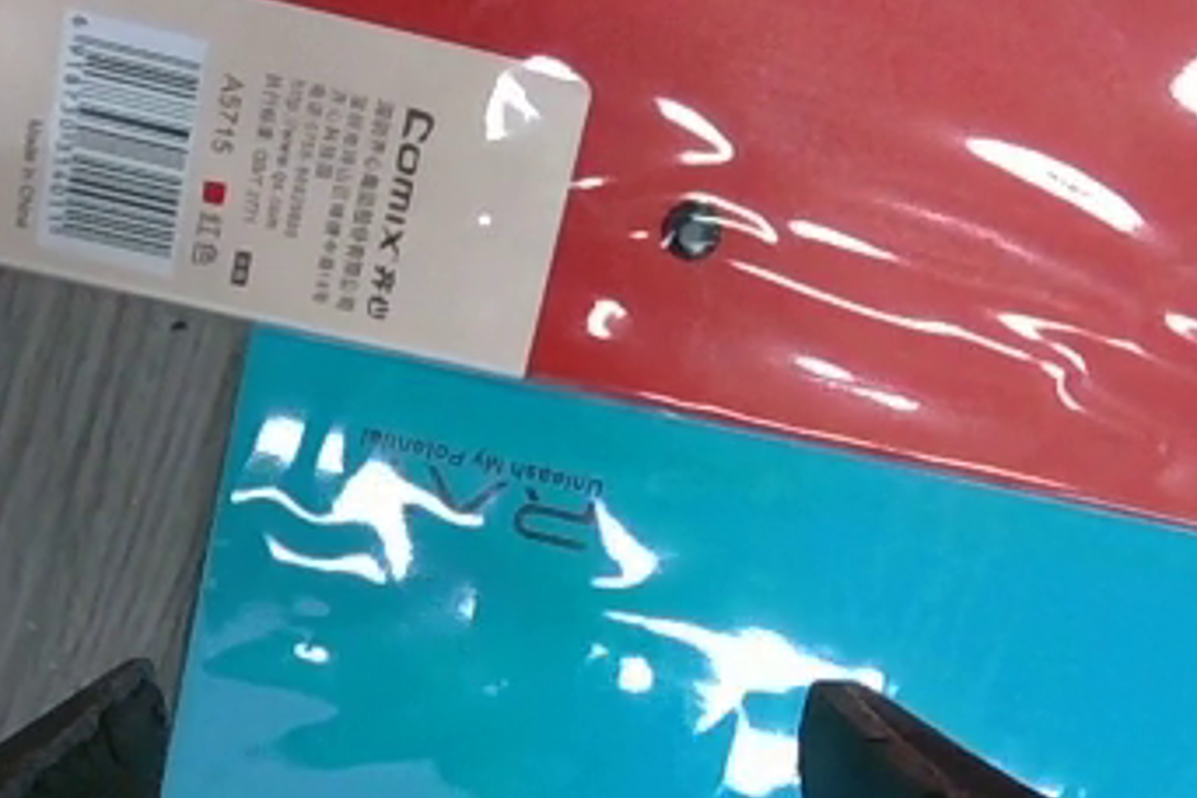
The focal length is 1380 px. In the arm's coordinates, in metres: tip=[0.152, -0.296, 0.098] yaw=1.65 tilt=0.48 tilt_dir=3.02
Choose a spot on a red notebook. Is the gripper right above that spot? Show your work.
Red notebook: at (1097, 89)
Spot straight below the gripper: (450, 444)
Offset right in the image ≈ 0.087 m
Offset up in the image ≈ 0.057 m
Image right, in the arm's axes = (cos(yaw), sin(yaw)) = (cos(1.65), sin(1.65)) = (-0.079, 0.997)
Image up, in the arm's axes = (-sin(yaw), cos(yaw)) = (-0.997, -0.079)
Move = offset right × image right + offset up × image up = 0.087 × (-0.079, 0.997) + 0.057 × (-0.997, -0.079) = (-0.064, 0.082) m
Target = tip + move = (0.152, -0.296) + (-0.064, 0.082) = (0.088, -0.214) m
Distance to move = √((-0.064)² + 0.082²) = 0.104 m
Lined up (within 0.02 m)? 0.104 ≥ 0.02, so no
